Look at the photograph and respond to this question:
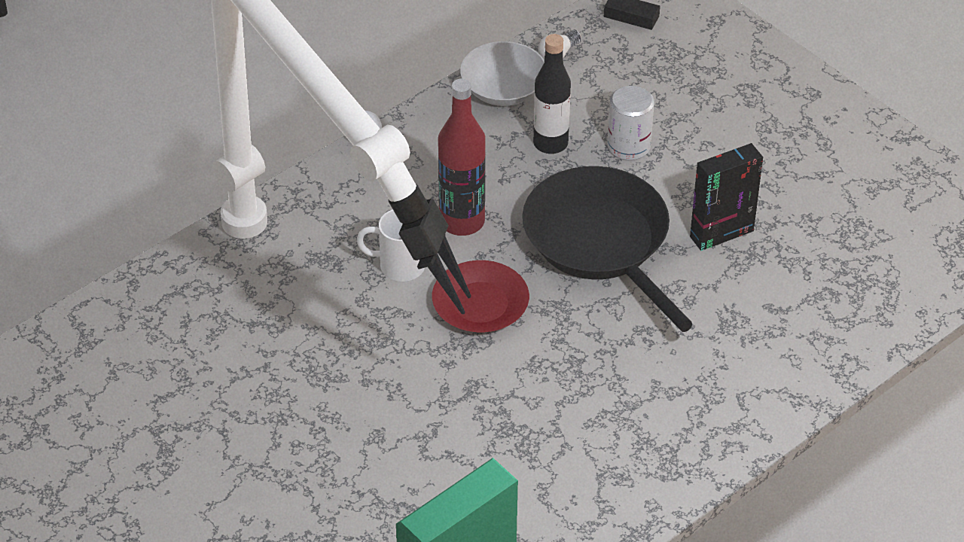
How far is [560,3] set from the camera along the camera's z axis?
5.315 meters

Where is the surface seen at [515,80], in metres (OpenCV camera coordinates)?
(0.059, -0.334, 4.133)

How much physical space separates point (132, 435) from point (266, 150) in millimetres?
1485

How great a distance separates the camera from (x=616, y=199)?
3936 millimetres

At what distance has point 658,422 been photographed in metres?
3.616

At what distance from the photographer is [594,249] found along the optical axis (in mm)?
3857

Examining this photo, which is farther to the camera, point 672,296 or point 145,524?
point 672,296

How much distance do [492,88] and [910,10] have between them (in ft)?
5.049

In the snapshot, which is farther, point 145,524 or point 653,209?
point 653,209

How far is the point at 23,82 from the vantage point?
513.1 cm

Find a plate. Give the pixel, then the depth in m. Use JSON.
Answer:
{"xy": [488, 299], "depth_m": 3.782}

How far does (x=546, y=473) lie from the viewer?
3.548 m

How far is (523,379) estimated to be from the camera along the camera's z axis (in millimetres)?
3673

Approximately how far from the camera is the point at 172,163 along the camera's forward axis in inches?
195.37

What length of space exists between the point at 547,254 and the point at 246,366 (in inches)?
20.87

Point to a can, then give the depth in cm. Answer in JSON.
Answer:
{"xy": [630, 123], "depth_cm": 393.6}

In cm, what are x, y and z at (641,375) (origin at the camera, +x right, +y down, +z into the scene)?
(24.8, 16.2, 368.0)

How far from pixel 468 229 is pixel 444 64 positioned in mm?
1359

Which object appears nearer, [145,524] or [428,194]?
[145,524]
